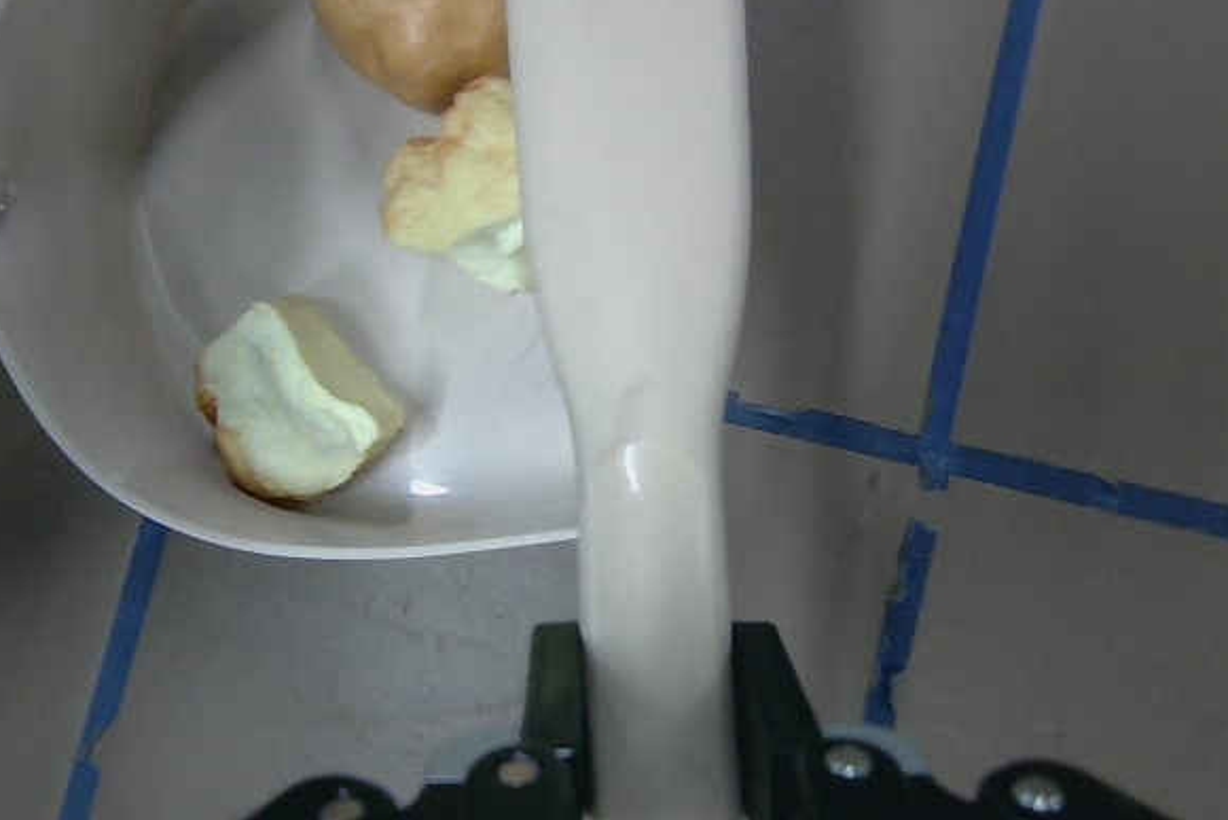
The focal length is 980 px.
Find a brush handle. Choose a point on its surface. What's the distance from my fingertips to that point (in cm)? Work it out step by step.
Where the fingertips would meet: pixel (652, 685), depth ≈ 16.0 cm
Brush handle: pixel (629, 244), depth ≈ 16.3 cm
Forward = object depth − fingertip depth = 16.3 − 16.0 = 0.3 cm
Right of the fingertips ≈ -0.4 cm
Down from the fingertips ≈ -7.2 cm
Total distance = √(forward² + right² + down²) = √(0.3² + (-0.4)² + (-7.2)²) = 7.2 cm
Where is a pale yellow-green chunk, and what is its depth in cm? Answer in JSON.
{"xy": [454, 202], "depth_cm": 29.4}
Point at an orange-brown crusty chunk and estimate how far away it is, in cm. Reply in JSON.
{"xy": [299, 399], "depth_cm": 29.9}
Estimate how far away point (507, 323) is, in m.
0.322
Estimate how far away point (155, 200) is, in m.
0.335
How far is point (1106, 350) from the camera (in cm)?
31.0
